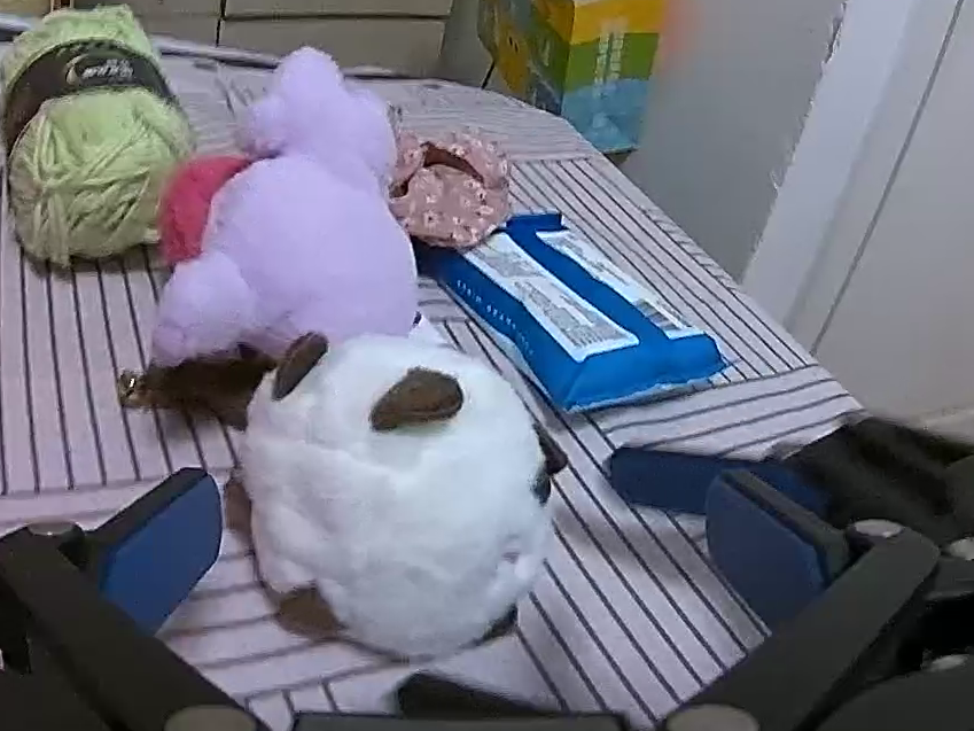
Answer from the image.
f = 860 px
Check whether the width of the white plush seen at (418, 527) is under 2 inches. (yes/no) no
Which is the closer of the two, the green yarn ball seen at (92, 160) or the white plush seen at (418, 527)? the white plush
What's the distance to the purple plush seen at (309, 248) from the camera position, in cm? approximately 22.0 centimetres
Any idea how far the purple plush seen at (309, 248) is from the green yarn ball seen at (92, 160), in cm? approximately 10.8 centimetres
